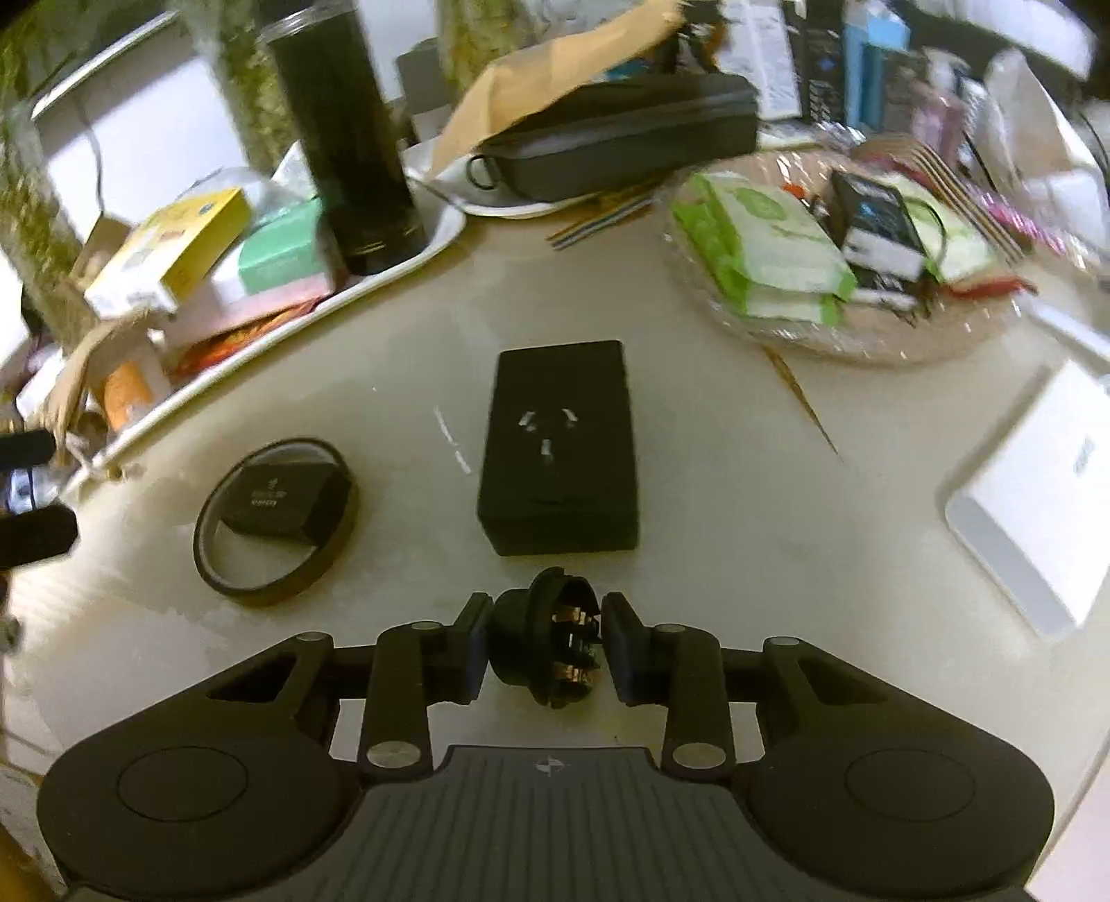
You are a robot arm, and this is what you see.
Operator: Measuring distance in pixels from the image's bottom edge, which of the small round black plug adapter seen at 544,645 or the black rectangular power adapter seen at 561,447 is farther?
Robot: the black rectangular power adapter
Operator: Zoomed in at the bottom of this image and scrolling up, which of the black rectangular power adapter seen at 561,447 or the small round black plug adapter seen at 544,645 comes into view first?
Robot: the small round black plug adapter
